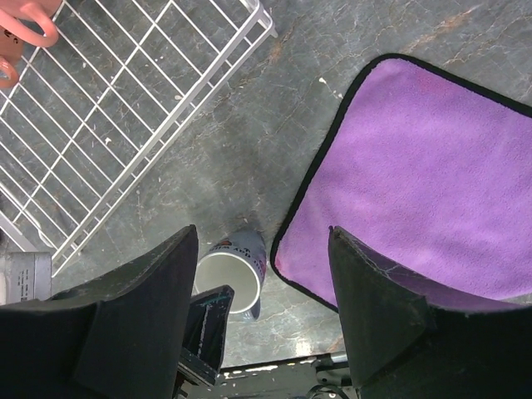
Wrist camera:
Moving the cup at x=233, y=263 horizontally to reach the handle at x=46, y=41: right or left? left
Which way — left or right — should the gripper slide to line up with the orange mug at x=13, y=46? left
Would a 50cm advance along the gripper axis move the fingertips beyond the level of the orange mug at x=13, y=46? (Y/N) Y
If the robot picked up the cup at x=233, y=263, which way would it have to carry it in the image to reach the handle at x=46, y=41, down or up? up
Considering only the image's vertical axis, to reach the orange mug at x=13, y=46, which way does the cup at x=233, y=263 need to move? up
